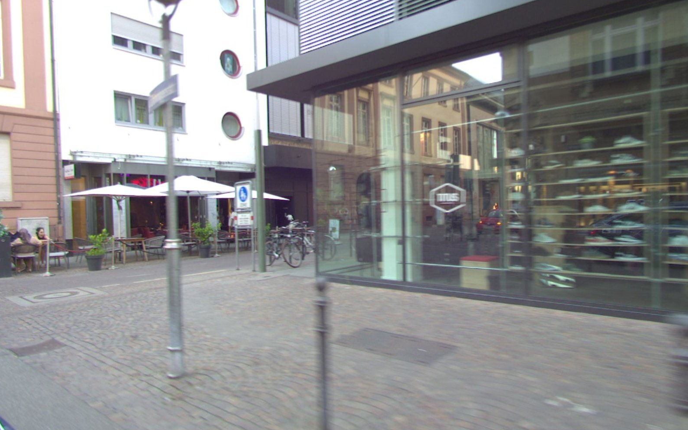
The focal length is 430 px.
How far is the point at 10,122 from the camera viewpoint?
554 inches

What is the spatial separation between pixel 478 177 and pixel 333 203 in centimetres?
1125

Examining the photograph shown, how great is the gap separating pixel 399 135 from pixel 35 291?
7.75 metres

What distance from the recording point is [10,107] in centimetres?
1409

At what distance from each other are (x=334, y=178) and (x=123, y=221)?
992cm

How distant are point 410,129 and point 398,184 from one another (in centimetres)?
97

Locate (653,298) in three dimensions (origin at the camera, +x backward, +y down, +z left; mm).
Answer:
(-5237, 979, -3769)

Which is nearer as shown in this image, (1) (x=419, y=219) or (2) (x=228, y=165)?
(1) (x=419, y=219)

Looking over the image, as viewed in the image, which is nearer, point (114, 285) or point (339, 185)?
point (114, 285)

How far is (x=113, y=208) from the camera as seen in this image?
16504 millimetres

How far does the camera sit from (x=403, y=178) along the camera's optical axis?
786 centimetres

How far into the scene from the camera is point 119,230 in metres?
16.7

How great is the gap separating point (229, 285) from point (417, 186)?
13.7 ft

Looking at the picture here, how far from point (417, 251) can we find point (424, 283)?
0.57 metres

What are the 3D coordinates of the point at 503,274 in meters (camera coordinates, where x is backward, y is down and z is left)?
(-6.35, 0.84, -2.35)

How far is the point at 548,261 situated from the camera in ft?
19.5

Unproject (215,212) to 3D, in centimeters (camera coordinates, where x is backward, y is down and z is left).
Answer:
(-1985, -12, 585)

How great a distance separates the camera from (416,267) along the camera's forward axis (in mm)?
7768

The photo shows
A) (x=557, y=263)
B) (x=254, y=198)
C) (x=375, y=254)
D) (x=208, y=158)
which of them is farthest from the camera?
(x=208, y=158)

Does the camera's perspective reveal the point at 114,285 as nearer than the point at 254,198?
Yes

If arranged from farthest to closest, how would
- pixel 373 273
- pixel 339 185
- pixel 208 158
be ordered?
pixel 339 185
pixel 208 158
pixel 373 273

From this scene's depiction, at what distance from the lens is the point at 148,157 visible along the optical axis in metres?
17.5

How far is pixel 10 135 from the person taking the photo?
14.1m
